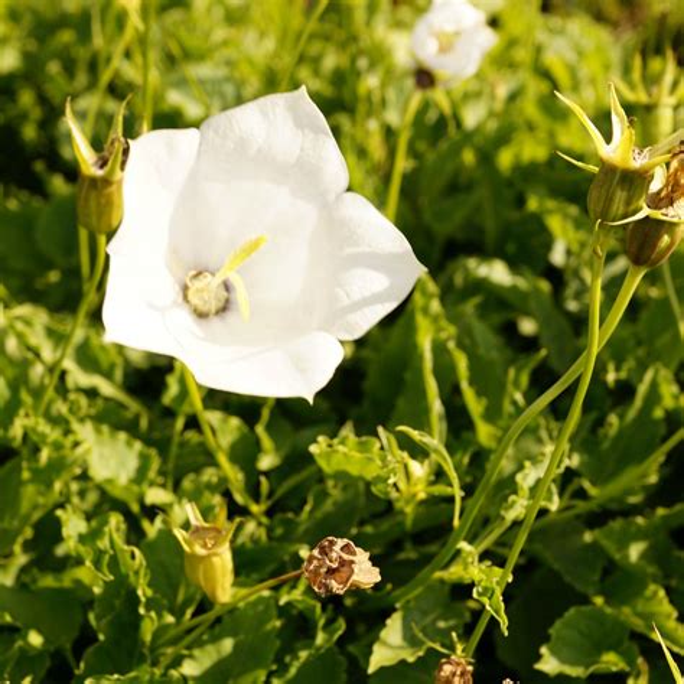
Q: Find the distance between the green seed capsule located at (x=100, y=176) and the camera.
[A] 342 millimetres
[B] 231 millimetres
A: [B]
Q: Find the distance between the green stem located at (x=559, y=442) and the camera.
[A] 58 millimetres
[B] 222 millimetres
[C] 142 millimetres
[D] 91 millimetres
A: [B]
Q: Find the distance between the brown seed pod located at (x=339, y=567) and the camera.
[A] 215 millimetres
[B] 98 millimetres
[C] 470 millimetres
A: [A]
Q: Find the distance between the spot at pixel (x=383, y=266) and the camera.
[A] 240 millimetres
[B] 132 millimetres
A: [A]
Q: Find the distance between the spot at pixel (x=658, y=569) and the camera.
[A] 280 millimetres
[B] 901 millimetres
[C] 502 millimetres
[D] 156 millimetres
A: [A]
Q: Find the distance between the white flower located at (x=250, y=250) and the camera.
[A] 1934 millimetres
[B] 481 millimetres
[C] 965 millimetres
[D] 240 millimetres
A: [D]
